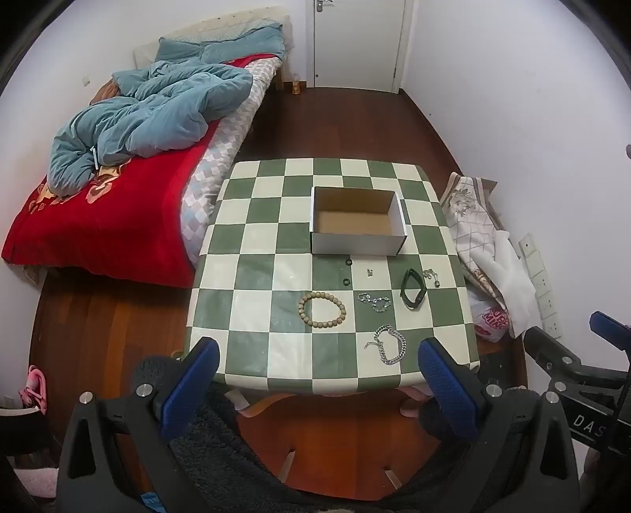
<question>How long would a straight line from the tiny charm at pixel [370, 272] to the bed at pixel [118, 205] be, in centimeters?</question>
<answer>~69.9 centimeters</answer>
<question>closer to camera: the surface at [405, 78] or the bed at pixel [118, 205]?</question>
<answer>The bed at pixel [118, 205]</answer>
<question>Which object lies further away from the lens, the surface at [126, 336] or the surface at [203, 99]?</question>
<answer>The surface at [126, 336]</answer>
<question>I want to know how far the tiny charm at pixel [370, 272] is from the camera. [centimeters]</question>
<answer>~46.4 centimeters</answer>
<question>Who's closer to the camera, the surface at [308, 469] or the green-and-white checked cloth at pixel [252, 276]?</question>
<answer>The green-and-white checked cloth at pixel [252, 276]</answer>
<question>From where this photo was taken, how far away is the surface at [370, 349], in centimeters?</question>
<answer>~39.6 centimeters</answer>
